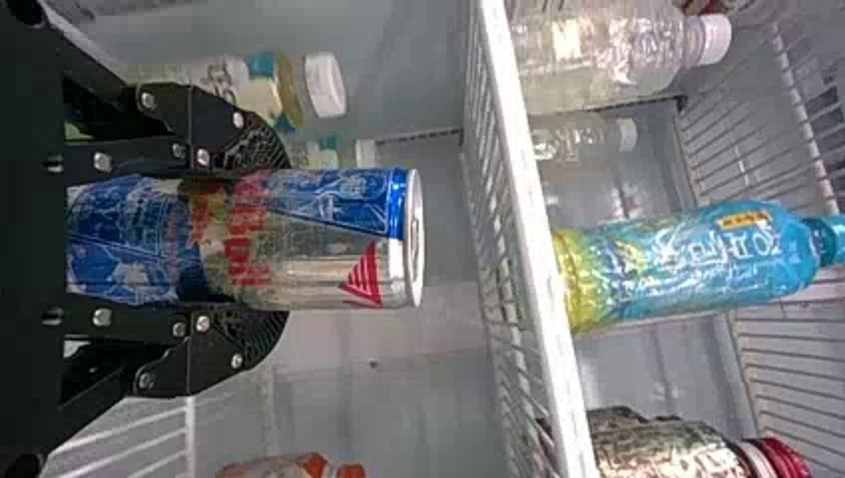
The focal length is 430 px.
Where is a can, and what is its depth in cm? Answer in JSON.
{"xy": [289, 239], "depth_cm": 14.7}
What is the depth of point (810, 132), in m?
0.370
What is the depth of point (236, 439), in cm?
46.1
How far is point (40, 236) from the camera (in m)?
0.084
